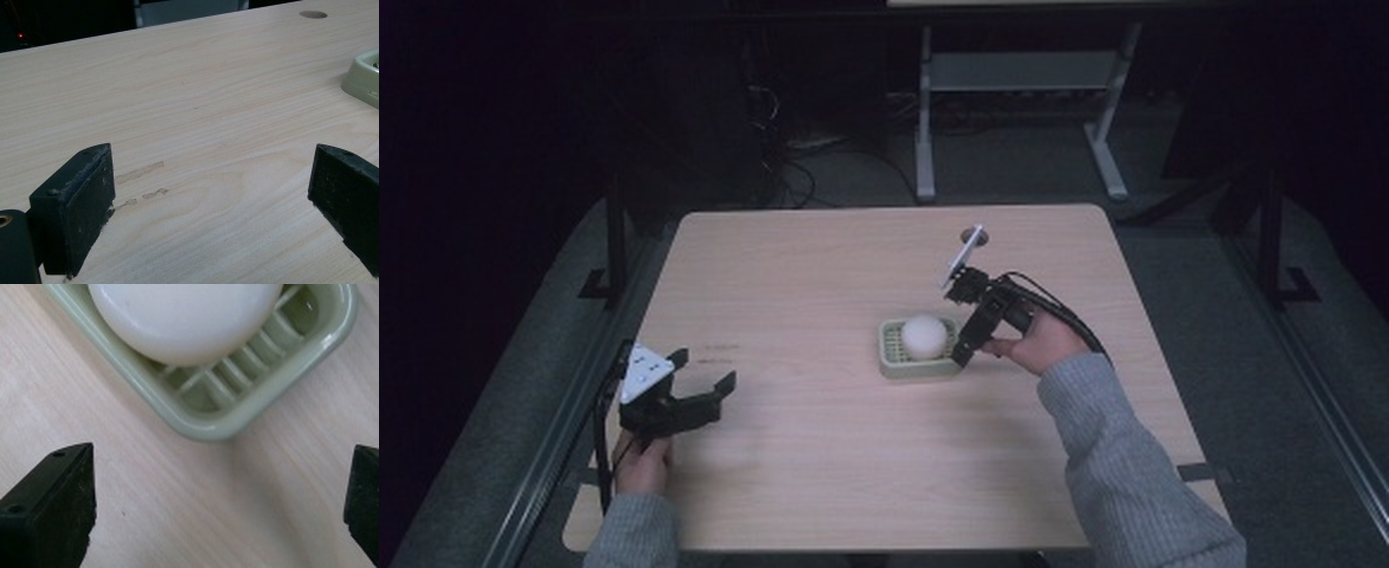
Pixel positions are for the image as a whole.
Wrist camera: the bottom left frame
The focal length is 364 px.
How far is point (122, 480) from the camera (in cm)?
17.0
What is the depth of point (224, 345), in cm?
11.4
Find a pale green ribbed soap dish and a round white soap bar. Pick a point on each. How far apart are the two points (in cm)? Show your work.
Pale green ribbed soap dish: pixel (297, 363), depth ≈ 12.8 cm
Round white soap bar: pixel (186, 291), depth ≈ 10.9 cm
Gap across the image ≈ 4.3 cm
Depth gap = 12.8 − 10.9 = 1.9 cm
Straight-line distance = √(gap across the image² + depth gap²) = √(4.3² + 1.9²) = 4.7 cm
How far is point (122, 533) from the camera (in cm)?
17.2
